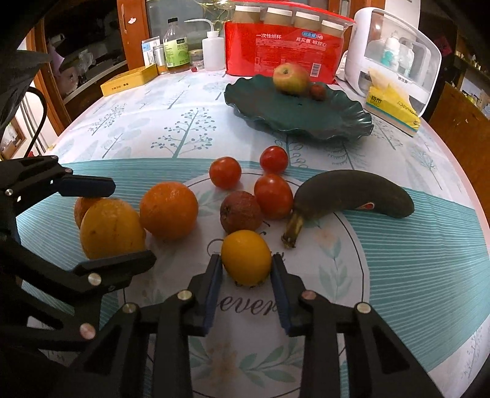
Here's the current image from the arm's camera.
[request] In a mirror-image copy of this picture, where would the dark banana @ (352, 194) be relative to the small yellow fruit @ (246, 257): right or left?
[reply] Left.
[request] If the squeeze bottle @ (213, 50) were turned to face toward the dark banana @ (352, 194), which way would it face in the image, right or left?
[reply] Right.
[request] To get the yellow tin @ (130, 80) out of the picture by the shortest sideways route, do I slide it right or left?
[reply] Left.
[request] If the arm must grab whichever item is horizontally nearer the left edge of the image, which does it take, the small red fruit @ (318, 91) or the squeeze bottle @ (213, 50)?
[reply] The squeeze bottle.
[request] Suppose a calibration error shifted a marker from the wrinkled brown fruit @ (240, 211) to the small red fruit @ (318, 91). In which direction is the shift, left or right?
[reply] Right.
